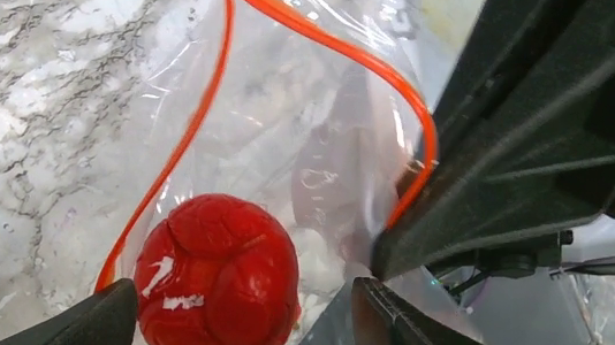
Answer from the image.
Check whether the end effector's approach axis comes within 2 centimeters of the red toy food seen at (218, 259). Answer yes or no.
Yes.

